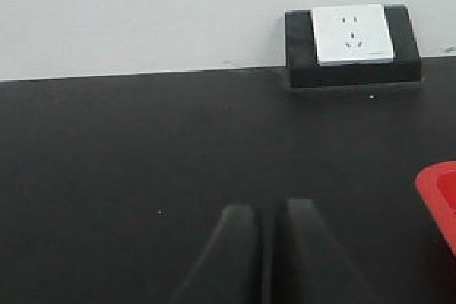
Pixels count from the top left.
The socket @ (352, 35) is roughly 0.09 m across.
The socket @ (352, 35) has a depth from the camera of 0.82 m.
